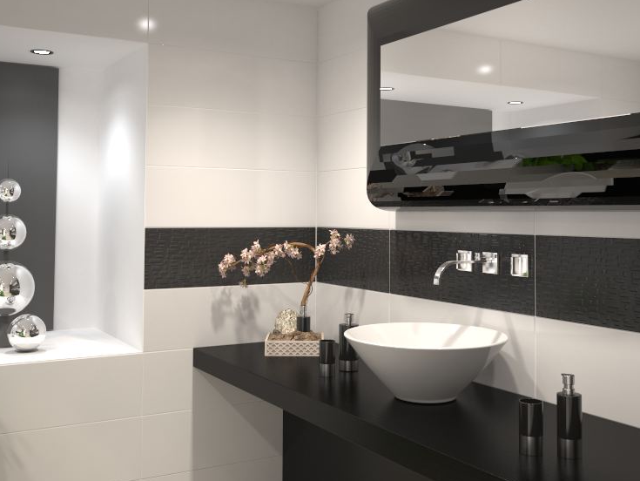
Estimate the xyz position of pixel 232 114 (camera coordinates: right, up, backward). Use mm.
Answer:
(-424, 607, -3690)

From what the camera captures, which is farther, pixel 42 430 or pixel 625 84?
pixel 42 430

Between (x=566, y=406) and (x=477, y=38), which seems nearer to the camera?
(x=566, y=406)

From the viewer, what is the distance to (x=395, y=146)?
2.91 meters

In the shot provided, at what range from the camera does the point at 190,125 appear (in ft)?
11.8

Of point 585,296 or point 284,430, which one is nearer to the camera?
point 585,296

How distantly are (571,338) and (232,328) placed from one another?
5.67ft

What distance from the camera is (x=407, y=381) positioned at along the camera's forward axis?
8.29 feet

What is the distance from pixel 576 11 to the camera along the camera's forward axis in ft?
7.03

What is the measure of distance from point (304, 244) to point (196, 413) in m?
0.94

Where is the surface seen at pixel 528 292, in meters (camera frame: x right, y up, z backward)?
(0.72, -0.18, -2.69)

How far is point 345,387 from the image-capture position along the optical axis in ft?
9.31

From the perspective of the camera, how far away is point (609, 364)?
7.89 feet

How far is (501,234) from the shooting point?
2792 millimetres

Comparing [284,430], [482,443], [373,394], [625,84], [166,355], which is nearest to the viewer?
[625,84]

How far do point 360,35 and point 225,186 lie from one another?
3.16 ft

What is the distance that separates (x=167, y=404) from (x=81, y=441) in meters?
0.40

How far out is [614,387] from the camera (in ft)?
7.85

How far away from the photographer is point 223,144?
367 centimetres

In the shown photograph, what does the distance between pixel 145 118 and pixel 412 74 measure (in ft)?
4.35

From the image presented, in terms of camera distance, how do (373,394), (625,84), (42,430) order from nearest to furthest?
(625,84) < (373,394) < (42,430)

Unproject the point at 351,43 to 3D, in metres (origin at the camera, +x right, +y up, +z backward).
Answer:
(0.15, 0.95, -3.64)

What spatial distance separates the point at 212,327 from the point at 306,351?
508 millimetres
